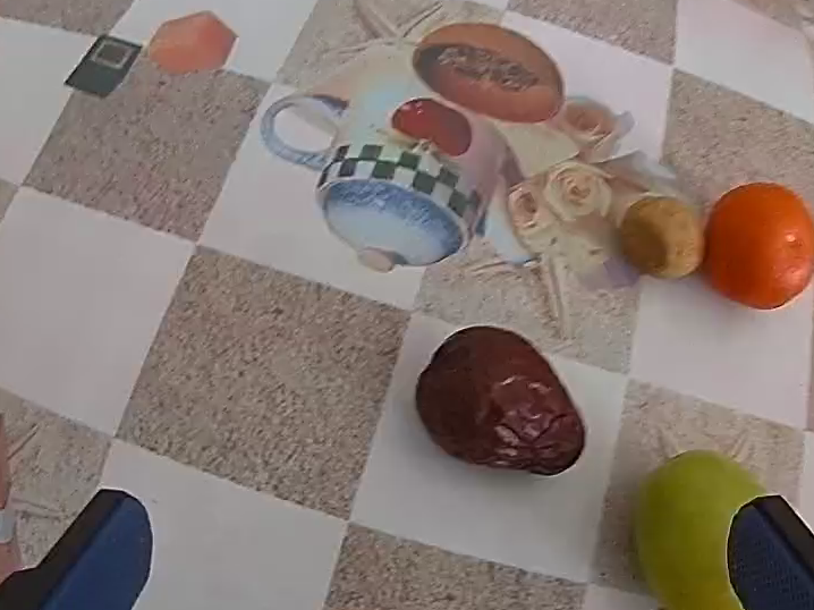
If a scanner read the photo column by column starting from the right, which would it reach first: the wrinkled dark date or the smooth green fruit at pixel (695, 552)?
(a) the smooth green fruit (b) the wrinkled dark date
a
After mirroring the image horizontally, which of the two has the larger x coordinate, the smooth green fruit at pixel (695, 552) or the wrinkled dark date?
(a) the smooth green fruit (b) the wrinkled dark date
b
